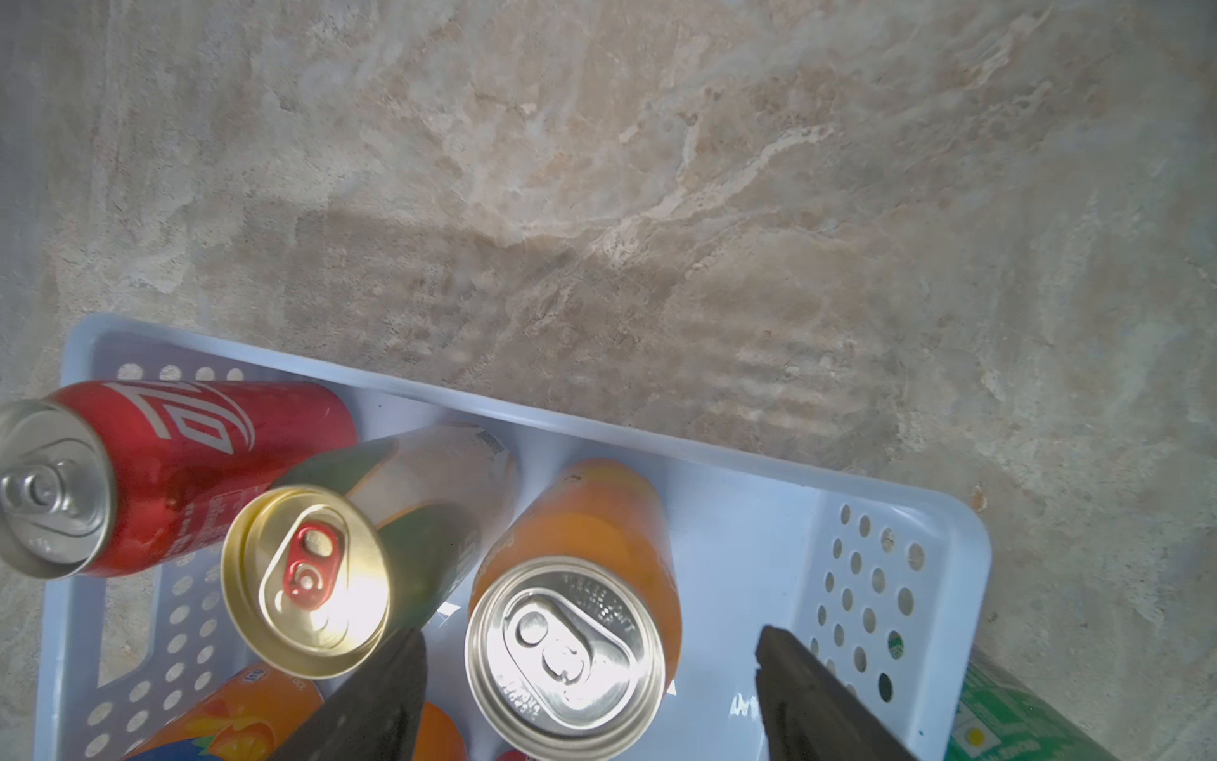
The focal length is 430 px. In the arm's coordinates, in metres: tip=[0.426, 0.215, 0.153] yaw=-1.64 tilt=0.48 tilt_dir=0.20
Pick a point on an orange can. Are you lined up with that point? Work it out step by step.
Orange can: at (572, 640)
Going straight down, the gripper lands at: (602, 607)
Offset right in the picture ≈ -0.007 m
Offset up in the picture ≈ -0.009 m
Picture right, in the arm's axes = (cos(yaw), sin(yaw)) = (cos(-1.64), sin(-1.64)) = (-0.069, -0.998)
Picture up, in the arm's axes = (-sin(yaw), cos(yaw)) = (0.998, -0.069)
Move = offset right · picture right + offset up · picture up = -0.007 · (-0.069, -0.998) + (-0.009) · (0.998, -0.069) = (-0.008, 0.008) m
Goal = tip + move = (0.426, 0.215) + (-0.008, 0.008) = (0.418, 0.223) m
Distance to move = √((-0.008)² + 0.008²) = 0.011 m
Lined up (within 0.02 m)? 0.011 < 0.02, so yes
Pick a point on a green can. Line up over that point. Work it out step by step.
Green can: at (365, 534)
Going straight down, the gripper lands at: (602, 607)
Offset right in the picture ≈ -0.068 m
Offset up in the picture ≈ 0.015 m
Picture right, in the arm's axes = (cos(yaw), sin(yaw)) = (cos(-1.64), sin(-1.64)) = (-0.069, -0.998)
Picture up, in the arm's axes = (-sin(yaw), cos(yaw)) = (0.998, -0.069)
Move = offset right · picture right + offset up · picture up = -0.068 · (-0.069, -0.998) + 0.015 · (0.998, -0.069) = (0.020, 0.067) m
Goal = tip + move = (0.426, 0.215) + (0.020, 0.067) = (0.446, 0.282) m
Distance to move = √(0.020² + 0.067²) = 0.070 m
Lined up before moving (within 0.02 m)? 0.070 ≥ 0.02, so no
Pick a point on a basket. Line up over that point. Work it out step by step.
Basket: at (843, 559)
Going straight down, the gripper lands at: (602, 607)
Offset right in the picture ≈ 0.096 m
Offset up in the picture ≈ -0.011 m, after correcting for the viewing angle (in raw pixels, the point is above the landing spot)
Picture right, in the arm's axes = (cos(yaw), sin(yaw)) = (cos(-1.64), sin(-1.64)) = (-0.069, -0.998)
Picture up, in the arm's axes = (-sin(yaw), cos(yaw)) = (0.998, -0.069)
Move = offset right · picture right + offset up · picture up = 0.096 · (-0.069, -0.998) + (-0.011) · (0.998, -0.069) = (-0.018, -0.095) m
Goal = tip + move = (0.426, 0.215) + (-0.018, -0.095) = (0.408, 0.120) m
Distance to move = √((-0.018)² + (-0.095)²) = 0.097 m
Lined up before moving (within 0.02 m)? 0.097 ≥ 0.02, so no
